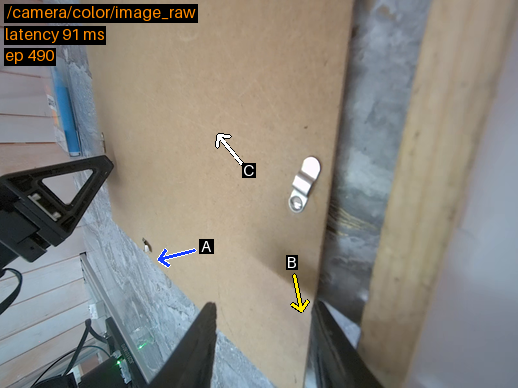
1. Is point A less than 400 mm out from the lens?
yep
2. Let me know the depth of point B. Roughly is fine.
106 mm
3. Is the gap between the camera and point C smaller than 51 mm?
nope
